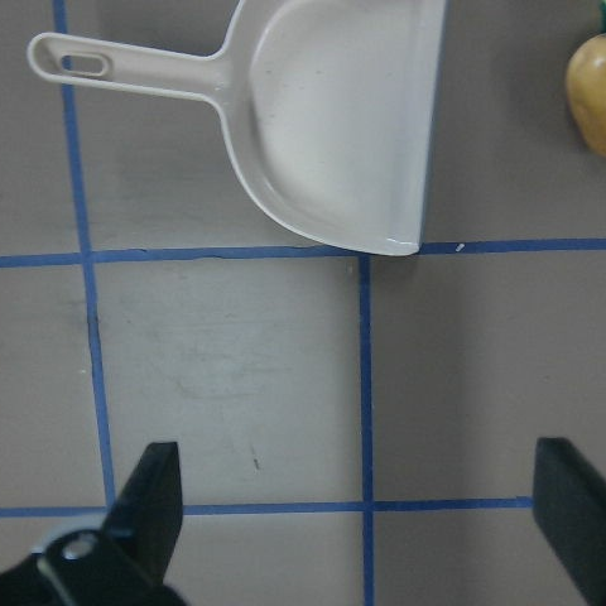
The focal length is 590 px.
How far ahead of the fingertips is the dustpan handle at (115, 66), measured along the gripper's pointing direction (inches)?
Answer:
10.9 inches or so.
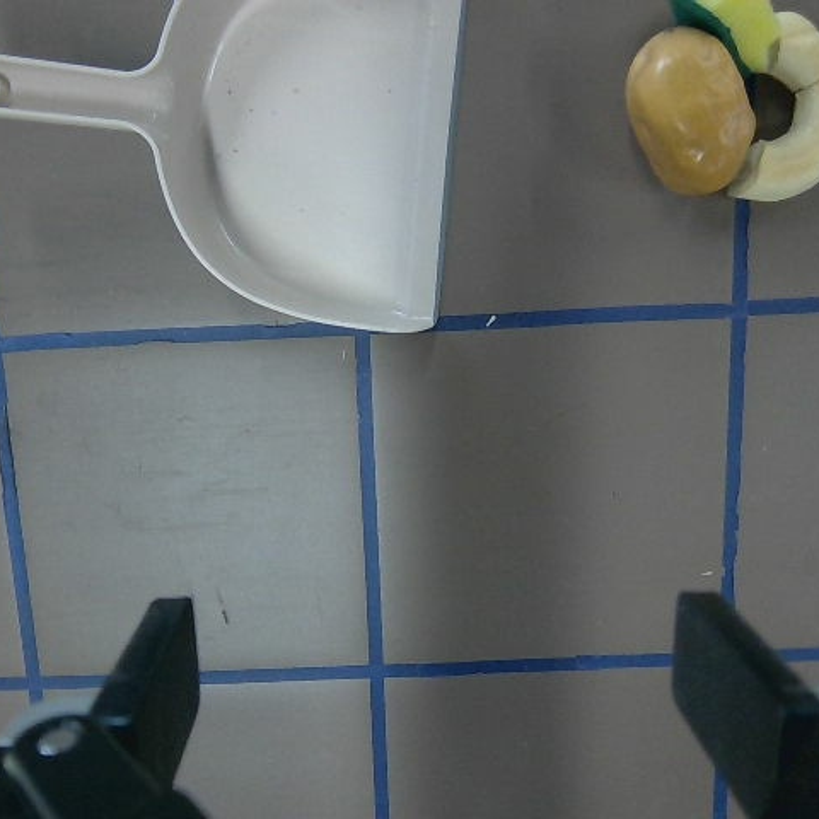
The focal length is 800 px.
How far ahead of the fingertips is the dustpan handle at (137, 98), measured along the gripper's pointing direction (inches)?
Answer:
11.8 inches or so.
